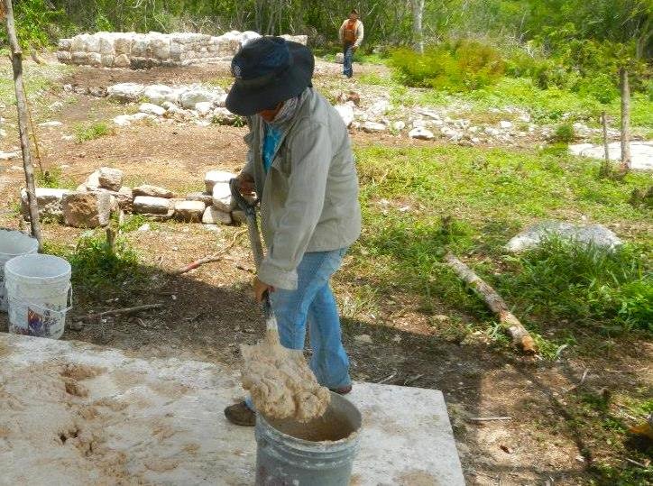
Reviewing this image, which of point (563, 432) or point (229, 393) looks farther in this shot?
point (563, 432)

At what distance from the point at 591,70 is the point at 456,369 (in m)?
6.38

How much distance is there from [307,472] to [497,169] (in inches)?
286

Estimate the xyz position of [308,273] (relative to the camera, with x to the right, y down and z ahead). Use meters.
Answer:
(-0.08, 0.14, 2.95)

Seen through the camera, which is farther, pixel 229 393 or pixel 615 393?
pixel 615 393

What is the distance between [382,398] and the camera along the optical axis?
3.37 metres

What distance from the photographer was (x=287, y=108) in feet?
8.52

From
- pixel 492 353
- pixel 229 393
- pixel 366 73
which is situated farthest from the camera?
pixel 366 73

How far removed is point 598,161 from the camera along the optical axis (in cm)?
929

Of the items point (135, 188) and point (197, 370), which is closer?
point (197, 370)

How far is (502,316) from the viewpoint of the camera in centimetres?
503

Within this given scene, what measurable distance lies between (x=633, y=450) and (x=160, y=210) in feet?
15.2

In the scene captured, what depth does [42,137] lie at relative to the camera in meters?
9.34

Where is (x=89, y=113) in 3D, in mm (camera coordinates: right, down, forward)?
(-3971, -2178, 11102)

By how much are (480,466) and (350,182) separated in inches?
70.0

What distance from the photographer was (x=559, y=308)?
17.3 feet

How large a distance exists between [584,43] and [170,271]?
671 cm

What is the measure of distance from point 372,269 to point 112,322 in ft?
7.54

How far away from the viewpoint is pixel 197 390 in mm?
3252

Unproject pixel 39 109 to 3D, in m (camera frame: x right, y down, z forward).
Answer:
(-4.69, -2.18, 10.80)

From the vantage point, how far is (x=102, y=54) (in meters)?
15.5

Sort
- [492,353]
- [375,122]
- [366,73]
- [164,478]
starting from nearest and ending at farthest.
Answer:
1. [164,478]
2. [492,353]
3. [375,122]
4. [366,73]

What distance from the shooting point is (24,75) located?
1253 centimetres
